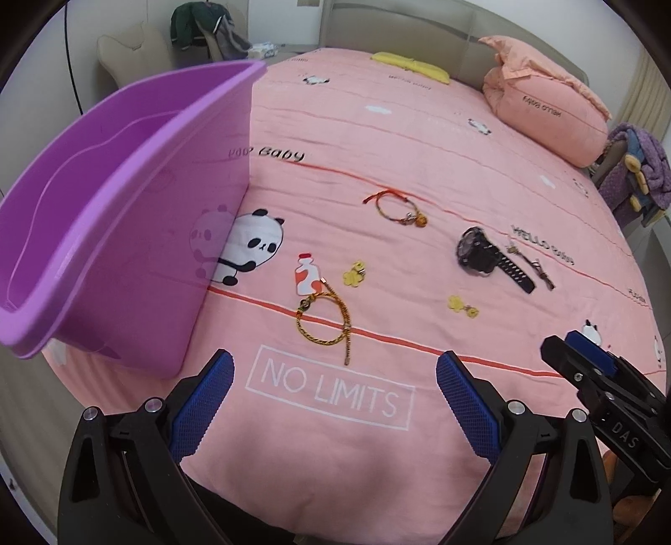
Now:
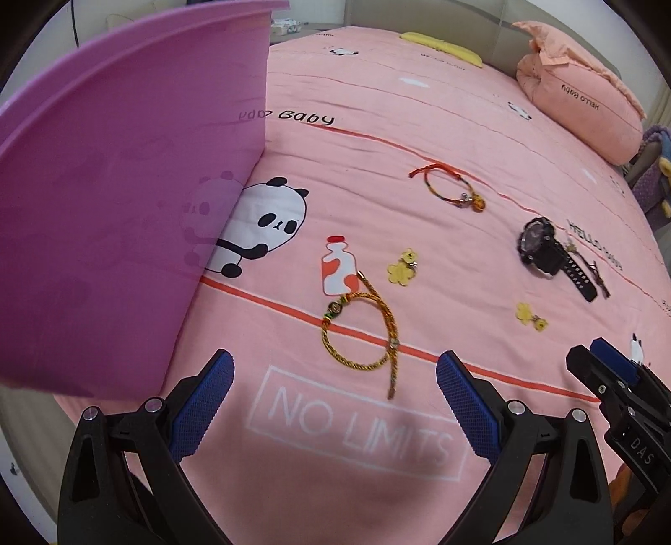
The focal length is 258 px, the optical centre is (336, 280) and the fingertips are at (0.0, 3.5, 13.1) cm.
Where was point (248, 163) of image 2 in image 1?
[237, 197]
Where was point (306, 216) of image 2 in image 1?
[283, 239]
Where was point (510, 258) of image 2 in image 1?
[447, 262]
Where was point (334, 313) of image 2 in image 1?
[305, 307]
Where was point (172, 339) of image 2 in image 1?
[188, 331]
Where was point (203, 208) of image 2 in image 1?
[206, 234]
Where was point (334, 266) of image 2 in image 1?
[304, 274]
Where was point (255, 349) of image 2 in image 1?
[250, 334]
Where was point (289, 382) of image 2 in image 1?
[275, 355]
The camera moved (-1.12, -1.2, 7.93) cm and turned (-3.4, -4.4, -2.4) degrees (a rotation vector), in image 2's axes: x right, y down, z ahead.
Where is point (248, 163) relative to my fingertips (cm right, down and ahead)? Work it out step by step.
In image 1: (237, 197)
Lens distortion: too large to triangulate
Depth: about 22.8 cm
Right of the camera: about -8.8 cm
Down from the camera: about -11.7 cm
From the fingertips = (right, down, depth) - fingertips = (-8.8, -11.7, 22.8) - (0.0, 3.5, 13.1) = (-8.8, -15.2, 9.7) cm
Between the fingers? no
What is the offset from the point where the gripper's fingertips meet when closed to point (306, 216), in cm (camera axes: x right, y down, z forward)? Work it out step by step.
In image 1: (283, 239)
Lens distortion: small
Corrected for the turn = (283, 239) rotated by (3.4, 4.4, 2.4) degrees = (305, 222)
Parallax in y = 222 - 216 = 6 px, too small to triangulate
Depth: about 22.2 cm
Right of the camera = (x - centre x) * depth / focal length = (306 - 336) * 22.2 / 258 = -2.6 cm
Down from the camera = (y - centre y) * depth / focal length = (216 - 280) * 22.2 / 258 = -5.5 cm
From the fingertips = (right, down, depth) - fingertips = (-2.6, -5.5, 22.2) - (0.0, 3.5, 13.1) = (-2.6, -9.0, 9.1) cm
Between the fingers? no
